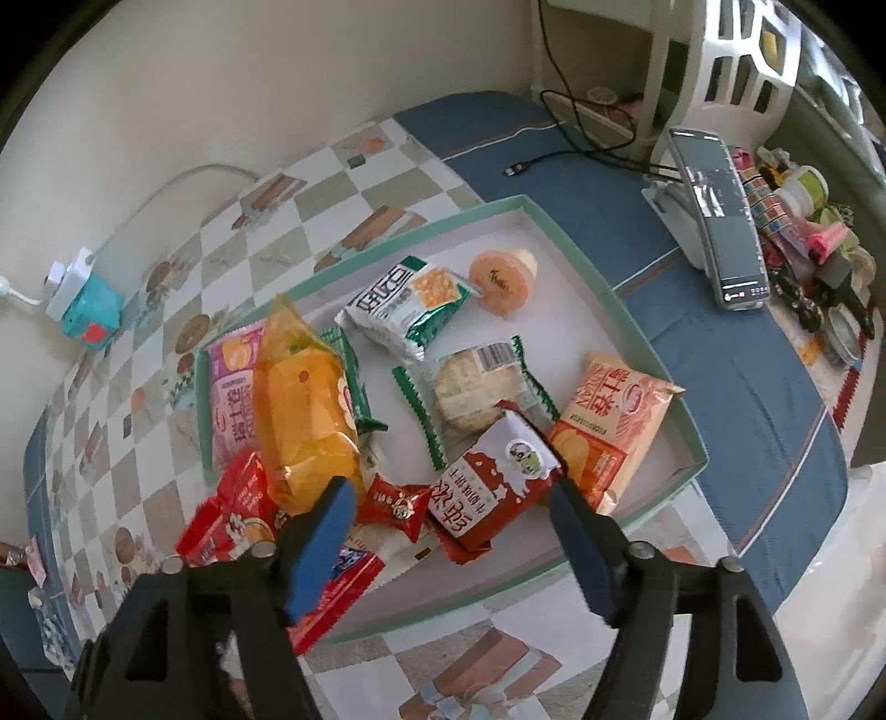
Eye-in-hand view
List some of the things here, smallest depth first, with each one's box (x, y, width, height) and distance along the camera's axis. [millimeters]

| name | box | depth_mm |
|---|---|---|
| red snack package | [287, 545, 97, 110] | 117 |
| red snack package | [176, 448, 110, 117] | 122 |
| orange snack package | [253, 296, 112, 219] | 138 |
| red snack package | [429, 402, 134, 149] | 151 |
| red snack package | [356, 474, 75, 69] | 154 |
| orange snack package | [550, 353, 134, 162] | 158 |
| white green snack package | [336, 256, 135, 105] | 199 |
| pink snack package | [207, 321, 57, 147] | 200 |
| teal plastic box | [195, 196, 513, 444] | 218 |

